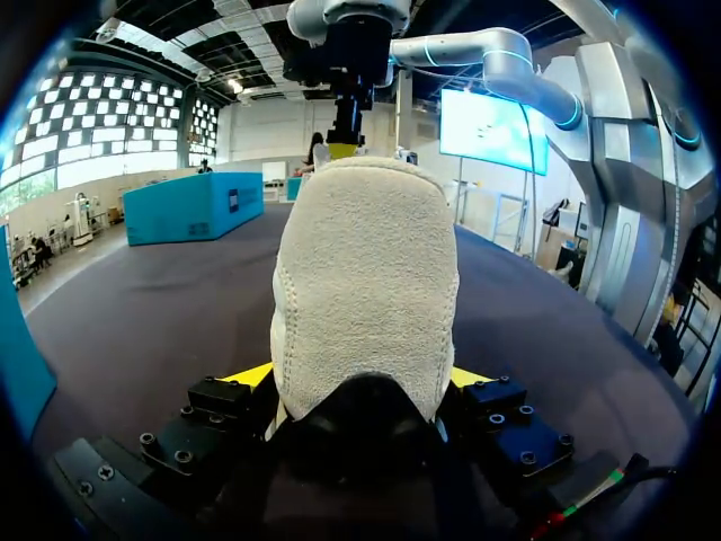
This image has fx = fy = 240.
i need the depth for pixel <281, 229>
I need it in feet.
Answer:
1.7 ft
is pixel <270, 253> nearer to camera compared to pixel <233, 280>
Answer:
no
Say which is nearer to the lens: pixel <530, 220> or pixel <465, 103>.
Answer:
pixel <465, 103>
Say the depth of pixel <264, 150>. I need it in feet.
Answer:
18.5 ft
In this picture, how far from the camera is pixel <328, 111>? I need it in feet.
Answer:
17.9 ft
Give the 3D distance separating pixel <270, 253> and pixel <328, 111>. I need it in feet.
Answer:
22.6 ft
